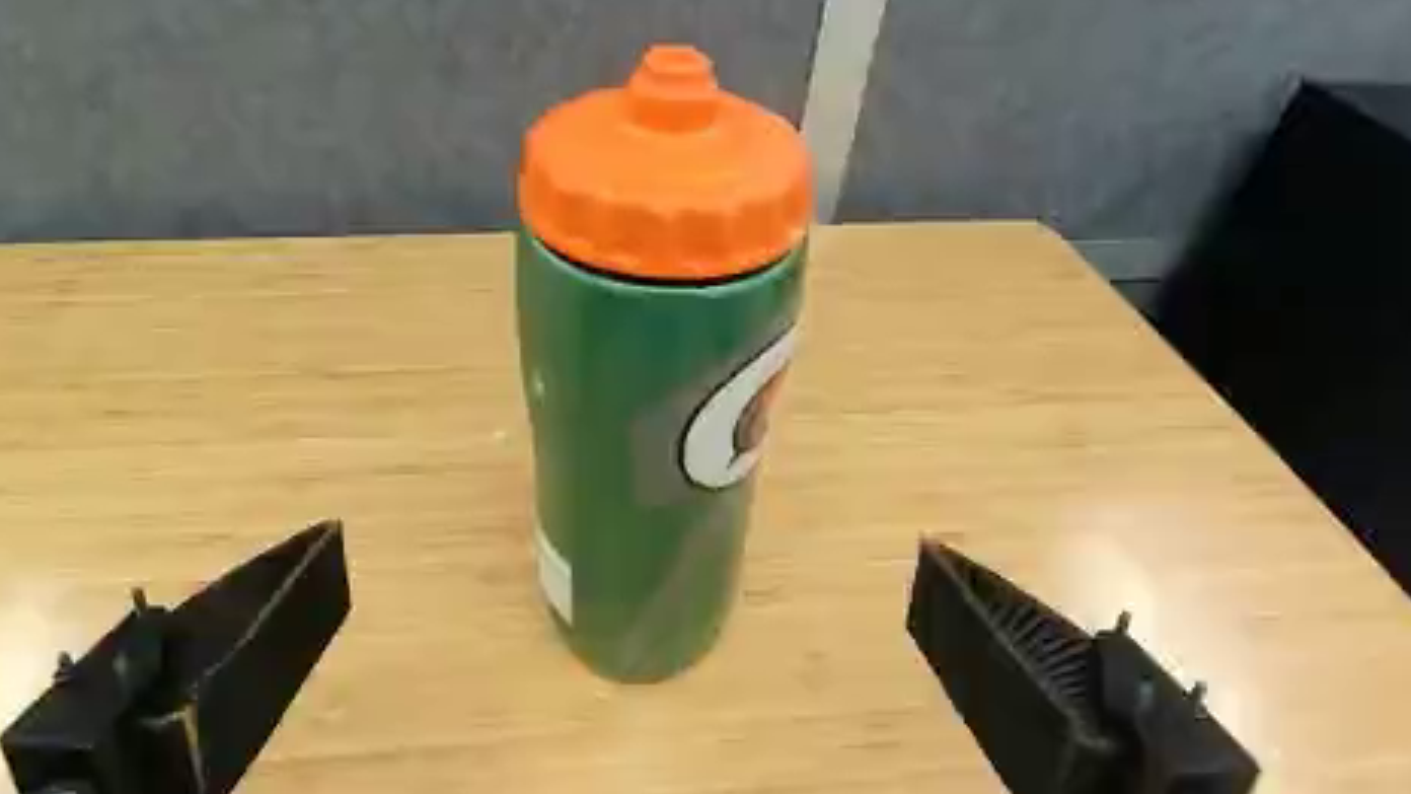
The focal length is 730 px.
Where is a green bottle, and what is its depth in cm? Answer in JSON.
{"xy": [615, 375], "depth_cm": 17.8}
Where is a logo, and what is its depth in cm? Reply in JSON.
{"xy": [734, 418], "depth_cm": 19.2}
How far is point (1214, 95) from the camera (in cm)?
52.9
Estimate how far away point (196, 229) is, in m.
0.522
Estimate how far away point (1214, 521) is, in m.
0.345
